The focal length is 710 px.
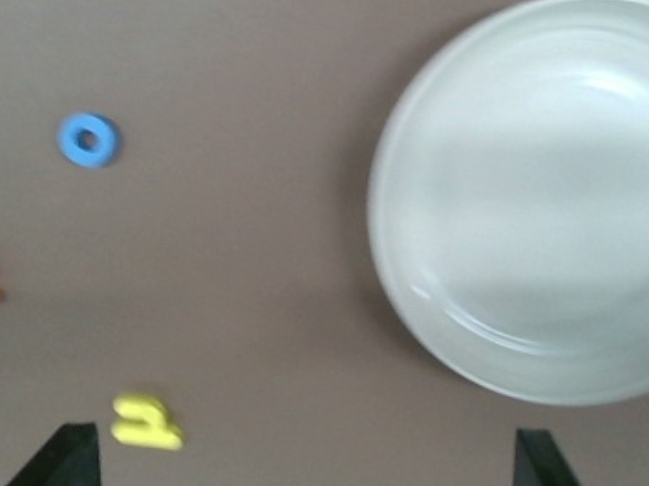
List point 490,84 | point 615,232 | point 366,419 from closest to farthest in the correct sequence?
point 490,84 < point 615,232 < point 366,419

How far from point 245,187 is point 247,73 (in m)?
0.055

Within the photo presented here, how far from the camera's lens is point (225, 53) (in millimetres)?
333

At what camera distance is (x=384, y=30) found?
0.326 metres

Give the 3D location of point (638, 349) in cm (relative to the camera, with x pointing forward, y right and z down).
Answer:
(35.5, 16.0, 5.4)

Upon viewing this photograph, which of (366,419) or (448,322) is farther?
(366,419)

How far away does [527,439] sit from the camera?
0.463ft

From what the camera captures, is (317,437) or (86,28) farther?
(317,437)

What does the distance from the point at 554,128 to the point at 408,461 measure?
0.194 meters

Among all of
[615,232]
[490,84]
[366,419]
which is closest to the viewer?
[490,84]

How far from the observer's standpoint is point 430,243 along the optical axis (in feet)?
1.137

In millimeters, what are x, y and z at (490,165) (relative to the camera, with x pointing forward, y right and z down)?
(337, 81, -38)

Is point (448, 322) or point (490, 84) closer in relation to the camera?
point (490, 84)

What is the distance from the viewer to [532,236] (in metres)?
0.348

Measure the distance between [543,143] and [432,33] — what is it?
0.247ft

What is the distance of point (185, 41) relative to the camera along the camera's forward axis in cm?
33.1

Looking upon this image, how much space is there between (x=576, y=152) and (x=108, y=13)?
0.233 metres

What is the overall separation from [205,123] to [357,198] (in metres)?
0.082

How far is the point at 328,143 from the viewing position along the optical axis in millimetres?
343

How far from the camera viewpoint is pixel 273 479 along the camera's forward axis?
0.397 metres

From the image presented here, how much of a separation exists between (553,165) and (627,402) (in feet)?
0.460

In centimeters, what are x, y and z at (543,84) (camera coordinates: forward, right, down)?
(32.6, 10.4, -7.5)

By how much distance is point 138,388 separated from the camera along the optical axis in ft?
1.259
